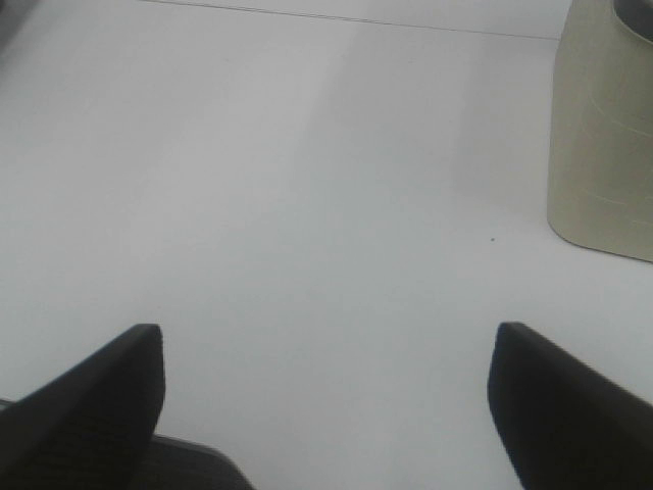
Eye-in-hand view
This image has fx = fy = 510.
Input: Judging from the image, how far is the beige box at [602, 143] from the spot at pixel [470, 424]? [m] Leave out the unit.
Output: 0.218
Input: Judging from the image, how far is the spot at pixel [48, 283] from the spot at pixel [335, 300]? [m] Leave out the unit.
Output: 0.234
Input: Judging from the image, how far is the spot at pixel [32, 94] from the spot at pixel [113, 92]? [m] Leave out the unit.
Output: 0.091
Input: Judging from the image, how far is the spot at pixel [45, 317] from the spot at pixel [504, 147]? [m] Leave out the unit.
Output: 0.446
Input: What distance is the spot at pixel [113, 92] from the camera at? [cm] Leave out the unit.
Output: 58.4
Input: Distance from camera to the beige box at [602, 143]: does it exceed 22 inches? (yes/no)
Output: No
